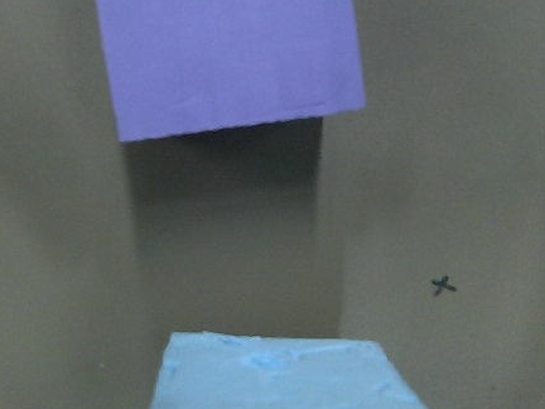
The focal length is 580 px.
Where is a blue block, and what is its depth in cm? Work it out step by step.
Position in the image: (284, 383)
Edge pixels: (157, 382), (406, 382)
Span in pixels = 406 - 157 = 249 px
Actual span ≈ 5.9 cm
Distance from the camera = focal length · actual span / span in pixels = 580 · 5.9 / 249 = 13.7 cm
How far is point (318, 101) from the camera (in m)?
0.138
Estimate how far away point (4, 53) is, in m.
0.198
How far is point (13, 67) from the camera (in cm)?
19.8
